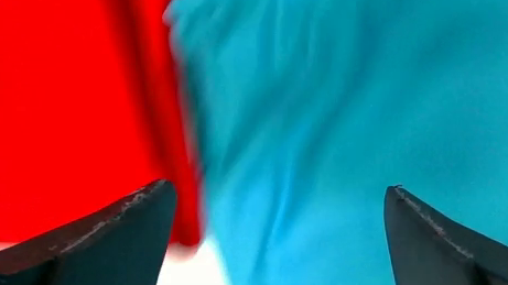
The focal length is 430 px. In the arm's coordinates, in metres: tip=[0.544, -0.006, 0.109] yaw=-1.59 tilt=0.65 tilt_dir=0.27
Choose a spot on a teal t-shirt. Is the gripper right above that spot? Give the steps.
Teal t-shirt: at (436, 44)
Spot straight below the gripper: (318, 137)
Offset right in the picture ≈ 0.056 m
Offset up in the picture ≈ 0.049 m
Picture right, in the arm's axes = (cos(yaw), sin(yaw)) = (cos(-1.59), sin(-1.59)) = (-0.019, -1.000)
Picture up, in the arm's axes = (-sin(yaw), cos(yaw)) = (1.000, -0.019)
Move = offset right × picture right + offset up × picture up = 0.056 × (-0.019, -1.000) + 0.049 × (1.000, -0.019) = (0.048, -0.057) m
Goal = tip + move = (0.544, -0.006) + (0.048, -0.057) = (0.592, -0.063) m
Distance to move = √(0.048² + (-0.057)²) = 0.075 m
Lined up (within 0.02 m)? 0.075 ≥ 0.02, so no
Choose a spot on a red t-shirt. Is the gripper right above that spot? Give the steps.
Red t-shirt: at (41, 44)
Spot straight below the gripper: (318, 137)
Offset right in the picture ≈ -0.127 m
Offset up in the picture ≈ 0.048 m
Picture right, in the arm's axes = (cos(yaw), sin(yaw)) = (cos(-1.59), sin(-1.59)) = (-0.019, -1.000)
Picture up, in the arm's axes = (-sin(yaw), cos(yaw)) = (1.000, -0.019)
Move = offset right × picture right + offset up × picture up = -0.127 × (-0.019, -1.000) + 0.048 × (1.000, -0.019) = (0.050, 0.126) m
Goal = tip + move = (0.544, -0.006) + (0.050, 0.126) = (0.594, 0.120) m
Distance to move = √(0.050² + 0.126²) = 0.136 m
Lined up (within 0.02 m)? 0.136 ≥ 0.02, so no
